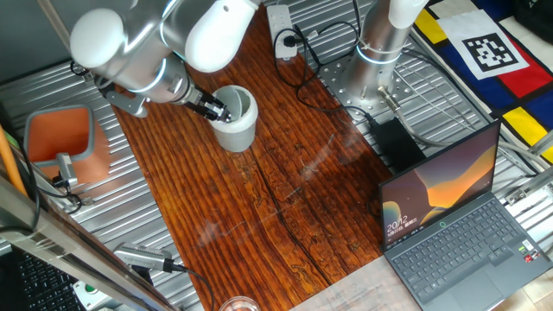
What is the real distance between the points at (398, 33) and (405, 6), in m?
0.097
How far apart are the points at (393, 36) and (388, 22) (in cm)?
4.9
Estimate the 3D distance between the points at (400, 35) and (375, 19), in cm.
7.8
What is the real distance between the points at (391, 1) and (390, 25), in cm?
7.9
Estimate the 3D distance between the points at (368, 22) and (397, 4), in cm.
12.5
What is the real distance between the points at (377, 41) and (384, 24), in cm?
5.9
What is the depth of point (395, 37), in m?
0.998
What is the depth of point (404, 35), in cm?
101.0
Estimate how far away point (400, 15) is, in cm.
92.5
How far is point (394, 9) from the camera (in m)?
0.905
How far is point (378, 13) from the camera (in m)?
0.962
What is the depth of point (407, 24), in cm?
97.0
